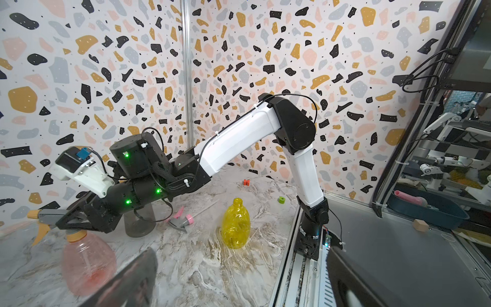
Question: If someone accidentally deleted half the image and the pink nozzle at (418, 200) vanished, which half went, right or left? Format: JSON
Answer: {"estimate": "right"}

Question: Suppose the image is mirrored across its vertical midline. Is the pink nozzle then right or left of centre? Format: JSON
Answer: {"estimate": "left"}

Question: With two side-by-side cameras at this spot, which would have the smaller pixel offset between views: the pink nozzle or the bottle at (236, 223)? Format: JSON
Answer: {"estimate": "the pink nozzle"}

Question: Is the claim 'the bottle at (236, 223) is nearer the camera than the pink nozzle' false? Format: JSON
Answer: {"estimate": "no"}

